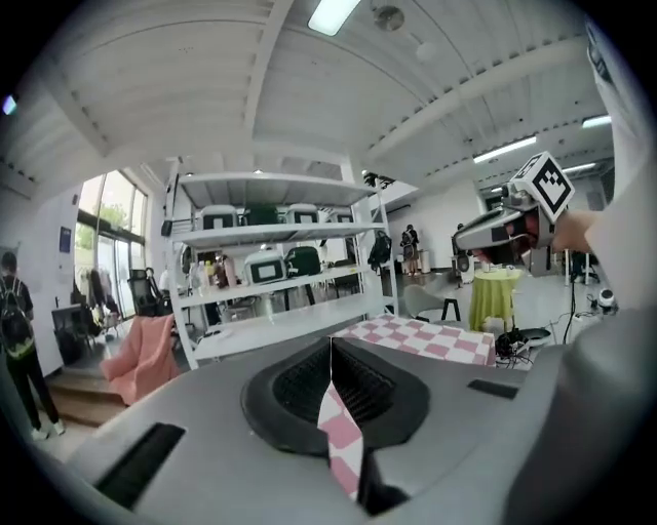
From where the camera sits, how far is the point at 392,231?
17.426ft

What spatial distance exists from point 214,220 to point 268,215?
0.442 m

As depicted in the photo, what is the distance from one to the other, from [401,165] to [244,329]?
12.539 ft

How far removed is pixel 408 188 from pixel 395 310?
365.0 centimetres

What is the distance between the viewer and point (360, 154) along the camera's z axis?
2263 mm

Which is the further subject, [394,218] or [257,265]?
[394,218]

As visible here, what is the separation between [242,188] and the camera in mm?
1158

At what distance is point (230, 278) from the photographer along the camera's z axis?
129.9cm

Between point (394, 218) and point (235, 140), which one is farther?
point (394, 218)

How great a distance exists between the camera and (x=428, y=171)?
3030 millimetres

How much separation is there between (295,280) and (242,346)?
23.93 inches

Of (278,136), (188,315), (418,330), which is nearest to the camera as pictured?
(418,330)

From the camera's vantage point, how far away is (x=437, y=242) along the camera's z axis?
4.117m

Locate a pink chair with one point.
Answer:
(139, 359)

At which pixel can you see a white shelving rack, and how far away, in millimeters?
(277, 281), 1149 millimeters

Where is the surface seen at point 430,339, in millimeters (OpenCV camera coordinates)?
(403, 317, 508)

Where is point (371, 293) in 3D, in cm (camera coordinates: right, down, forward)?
(57.8, 45.9, 204.8)

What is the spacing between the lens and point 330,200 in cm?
181.7

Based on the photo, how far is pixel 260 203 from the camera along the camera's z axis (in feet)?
5.137
